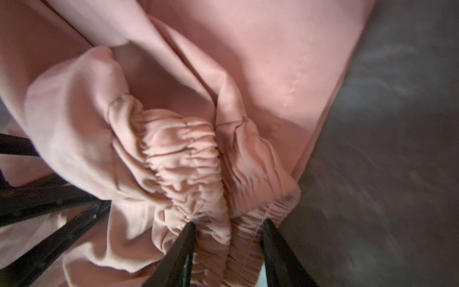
Q1. Looking at the gripper, is the gathered waistband at (183, 159) off to its left or its right? Tell me briefly.
A1. To reach the gathered waistband at (183, 159), the hand has to go left.

